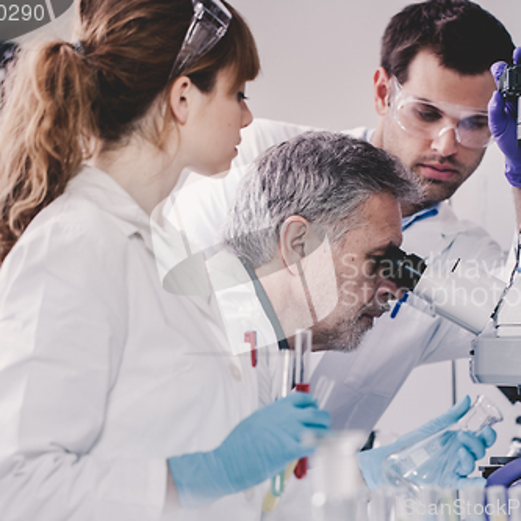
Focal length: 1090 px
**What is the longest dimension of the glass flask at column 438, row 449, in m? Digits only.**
0.125

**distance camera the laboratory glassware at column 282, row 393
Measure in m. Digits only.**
1.194

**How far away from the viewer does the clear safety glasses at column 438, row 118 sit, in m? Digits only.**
1.441

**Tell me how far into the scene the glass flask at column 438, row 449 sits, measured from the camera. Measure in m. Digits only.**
1.056

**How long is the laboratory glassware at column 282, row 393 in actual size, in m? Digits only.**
0.169

